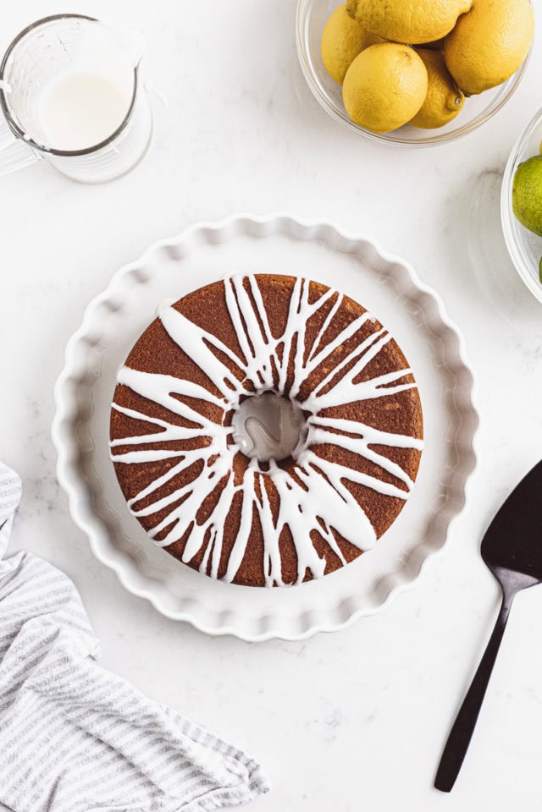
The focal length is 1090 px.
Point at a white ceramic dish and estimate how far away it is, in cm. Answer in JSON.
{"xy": [188, 276], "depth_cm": 77.5}
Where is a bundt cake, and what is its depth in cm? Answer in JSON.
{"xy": [227, 467], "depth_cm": 72.6}
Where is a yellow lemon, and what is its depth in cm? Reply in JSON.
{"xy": [384, 86], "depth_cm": 68.7}
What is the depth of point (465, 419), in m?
0.76
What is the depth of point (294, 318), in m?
0.73
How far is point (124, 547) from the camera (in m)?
0.77
